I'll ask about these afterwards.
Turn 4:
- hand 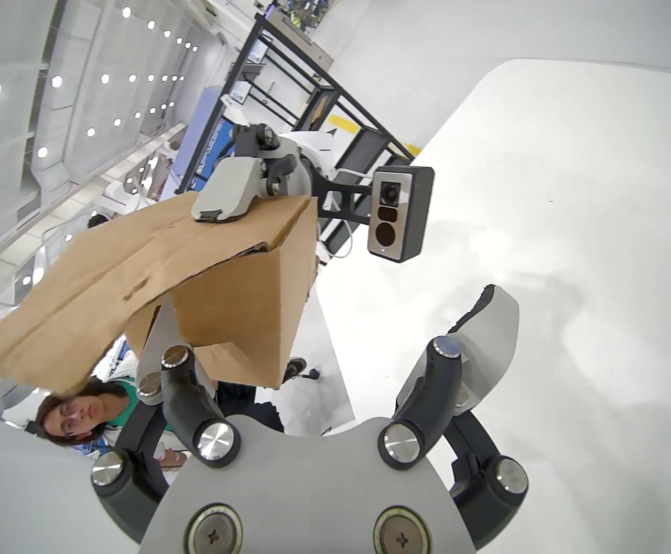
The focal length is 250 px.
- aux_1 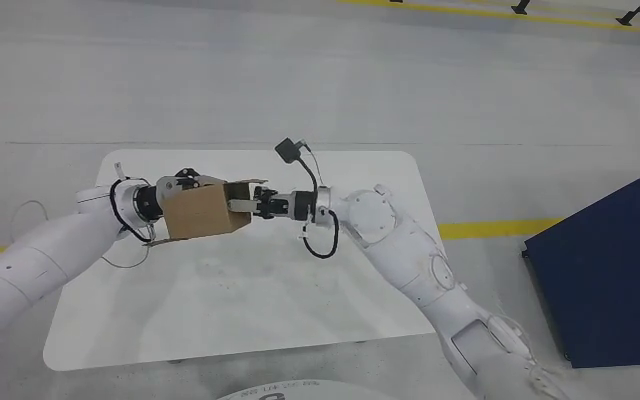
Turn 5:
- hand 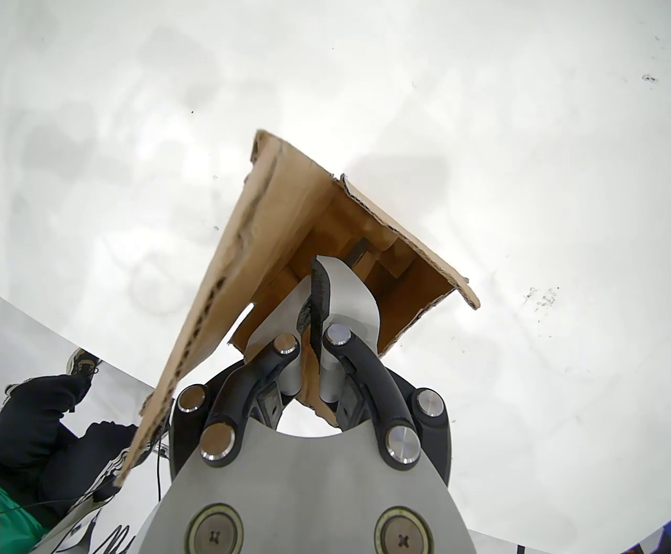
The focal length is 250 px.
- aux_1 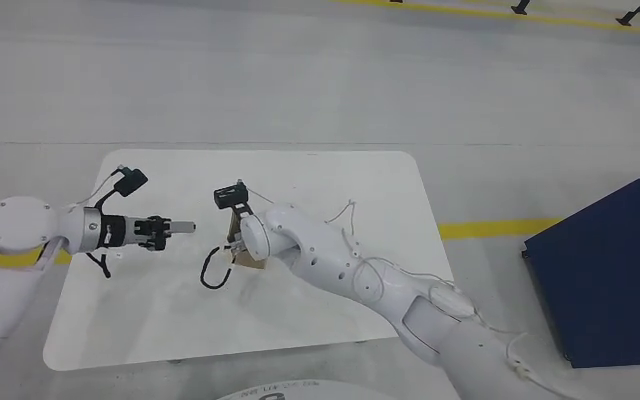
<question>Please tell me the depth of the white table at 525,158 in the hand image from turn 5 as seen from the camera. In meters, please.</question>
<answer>approximately 0.17 m</answer>
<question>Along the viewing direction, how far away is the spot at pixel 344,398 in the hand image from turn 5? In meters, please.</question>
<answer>approximately 0.08 m</answer>
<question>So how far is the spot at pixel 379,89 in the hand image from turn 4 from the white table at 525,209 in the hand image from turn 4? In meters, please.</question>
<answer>approximately 2.61 m</answer>
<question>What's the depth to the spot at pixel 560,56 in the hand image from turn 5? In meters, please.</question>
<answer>approximately 0.14 m</answer>
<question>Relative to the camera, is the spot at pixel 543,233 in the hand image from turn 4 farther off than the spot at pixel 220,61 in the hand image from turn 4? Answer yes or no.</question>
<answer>no</answer>
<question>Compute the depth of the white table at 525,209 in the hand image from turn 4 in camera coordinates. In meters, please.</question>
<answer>approximately 0.31 m</answer>
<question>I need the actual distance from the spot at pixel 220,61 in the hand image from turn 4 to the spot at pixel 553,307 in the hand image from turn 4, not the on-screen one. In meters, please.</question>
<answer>approximately 6.96 m</answer>
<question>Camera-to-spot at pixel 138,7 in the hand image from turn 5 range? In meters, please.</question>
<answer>approximately 0.17 m</answer>
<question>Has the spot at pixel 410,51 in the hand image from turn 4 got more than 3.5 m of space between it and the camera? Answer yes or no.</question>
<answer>no</answer>
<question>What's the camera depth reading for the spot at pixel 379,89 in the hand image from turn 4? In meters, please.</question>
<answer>approximately 2.32 m</answer>
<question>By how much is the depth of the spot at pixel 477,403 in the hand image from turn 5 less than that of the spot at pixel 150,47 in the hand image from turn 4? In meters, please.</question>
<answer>4.15 m</answer>
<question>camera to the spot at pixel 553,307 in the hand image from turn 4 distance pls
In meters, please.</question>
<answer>approximately 0.25 m</answer>
